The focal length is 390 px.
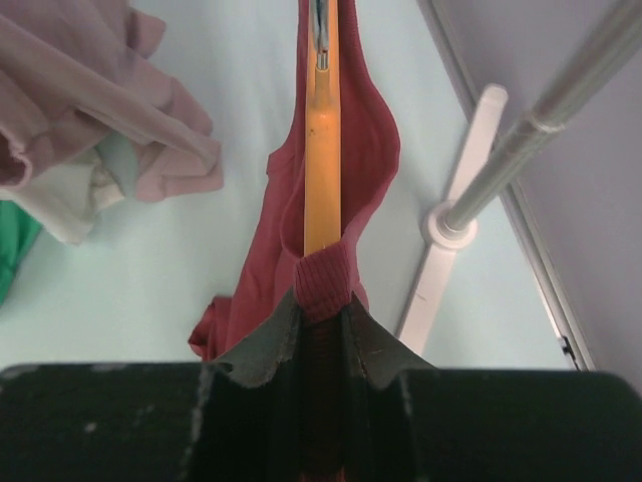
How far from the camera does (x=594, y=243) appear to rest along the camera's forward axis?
1.330ft

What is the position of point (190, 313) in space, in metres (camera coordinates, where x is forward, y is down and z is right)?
(0.459, 0.082, -0.159)

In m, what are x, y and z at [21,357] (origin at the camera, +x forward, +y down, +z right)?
(0.455, 0.134, -0.357)

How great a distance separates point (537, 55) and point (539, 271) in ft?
0.787

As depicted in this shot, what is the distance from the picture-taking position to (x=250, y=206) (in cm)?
48.3

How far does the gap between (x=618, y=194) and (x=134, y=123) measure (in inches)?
16.79

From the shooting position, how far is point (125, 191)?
1.611 ft

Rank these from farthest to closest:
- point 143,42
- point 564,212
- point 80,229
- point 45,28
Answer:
point 143,42, point 564,212, point 80,229, point 45,28

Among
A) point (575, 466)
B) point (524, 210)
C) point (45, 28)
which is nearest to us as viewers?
point (575, 466)

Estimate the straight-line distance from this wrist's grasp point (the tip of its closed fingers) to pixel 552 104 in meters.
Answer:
0.152

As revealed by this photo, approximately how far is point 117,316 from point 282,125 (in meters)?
0.308

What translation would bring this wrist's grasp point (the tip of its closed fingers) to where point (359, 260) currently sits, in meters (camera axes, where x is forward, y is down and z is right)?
(0.316, 0.003, 0.042)

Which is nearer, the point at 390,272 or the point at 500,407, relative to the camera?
the point at 500,407

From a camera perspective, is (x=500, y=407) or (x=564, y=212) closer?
(x=500, y=407)

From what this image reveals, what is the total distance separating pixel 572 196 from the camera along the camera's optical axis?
0.414m

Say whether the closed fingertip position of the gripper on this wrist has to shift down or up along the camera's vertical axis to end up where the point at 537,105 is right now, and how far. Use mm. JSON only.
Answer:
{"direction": "up", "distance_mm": 90}

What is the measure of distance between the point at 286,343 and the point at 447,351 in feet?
1.294

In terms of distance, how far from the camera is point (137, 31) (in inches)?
20.42

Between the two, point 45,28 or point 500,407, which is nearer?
point 500,407

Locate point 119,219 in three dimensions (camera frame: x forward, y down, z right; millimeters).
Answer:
(484, -30, -256)

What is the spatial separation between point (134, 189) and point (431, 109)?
0.390 metres

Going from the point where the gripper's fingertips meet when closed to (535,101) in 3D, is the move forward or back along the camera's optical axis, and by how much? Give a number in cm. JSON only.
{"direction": "forward", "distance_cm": 5.9}

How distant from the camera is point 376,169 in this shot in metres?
0.168

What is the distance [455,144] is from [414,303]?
21.0 cm

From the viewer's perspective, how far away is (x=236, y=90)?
514 millimetres

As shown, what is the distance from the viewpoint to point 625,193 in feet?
1.144

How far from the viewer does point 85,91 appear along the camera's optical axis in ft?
0.830
